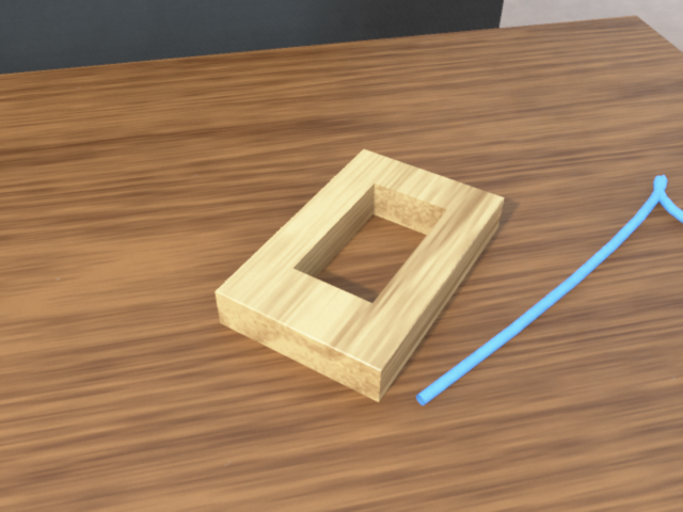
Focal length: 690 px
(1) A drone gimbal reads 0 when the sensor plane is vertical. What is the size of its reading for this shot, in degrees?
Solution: 43 degrees
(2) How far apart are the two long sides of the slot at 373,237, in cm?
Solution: 4.1 centimetres
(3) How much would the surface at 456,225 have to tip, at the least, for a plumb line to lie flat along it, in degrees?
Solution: 90 degrees
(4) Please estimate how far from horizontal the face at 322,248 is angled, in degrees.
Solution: 90 degrees
